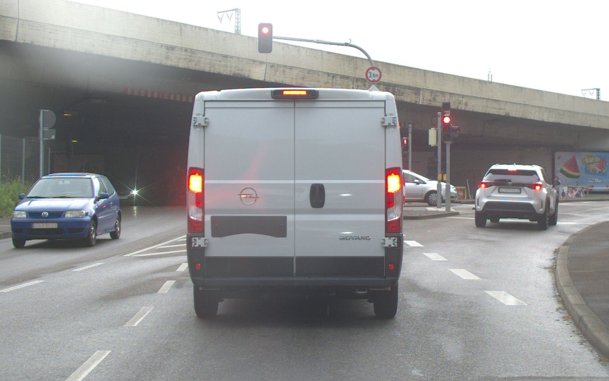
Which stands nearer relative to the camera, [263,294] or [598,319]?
[598,319]

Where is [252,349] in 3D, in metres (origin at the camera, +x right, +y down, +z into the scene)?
(-0.42, 1.27, 9.47)

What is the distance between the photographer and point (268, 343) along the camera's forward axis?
989 centimetres

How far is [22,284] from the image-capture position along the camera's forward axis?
570 inches

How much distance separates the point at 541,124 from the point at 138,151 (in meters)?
26.6

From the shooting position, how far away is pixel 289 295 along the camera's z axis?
38.2 ft

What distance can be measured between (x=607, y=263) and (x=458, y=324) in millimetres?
6180

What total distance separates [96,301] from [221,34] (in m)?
34.9

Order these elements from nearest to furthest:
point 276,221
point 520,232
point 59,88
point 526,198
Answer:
point 276,221
point 520,232
point 526,198
point 59,88

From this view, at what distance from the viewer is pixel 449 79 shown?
59.6m

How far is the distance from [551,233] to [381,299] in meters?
16.0

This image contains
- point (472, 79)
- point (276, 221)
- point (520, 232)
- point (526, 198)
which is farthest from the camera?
point (472, 79)

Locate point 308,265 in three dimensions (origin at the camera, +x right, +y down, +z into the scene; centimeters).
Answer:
(3, 69, 1076)

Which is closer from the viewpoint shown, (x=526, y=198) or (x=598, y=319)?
(x=598, y=319)

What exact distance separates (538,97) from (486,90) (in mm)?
5524

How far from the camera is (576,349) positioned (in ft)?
31.9

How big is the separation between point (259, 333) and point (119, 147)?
6969cm

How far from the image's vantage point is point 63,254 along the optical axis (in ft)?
64.7

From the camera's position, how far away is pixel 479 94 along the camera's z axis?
202 ft

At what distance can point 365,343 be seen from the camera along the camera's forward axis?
9.86 metres

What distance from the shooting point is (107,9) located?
42721mm

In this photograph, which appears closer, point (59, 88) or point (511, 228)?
point (511, 228)

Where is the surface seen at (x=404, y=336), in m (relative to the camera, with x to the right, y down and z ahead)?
(0.88, 1.28, 10.41)
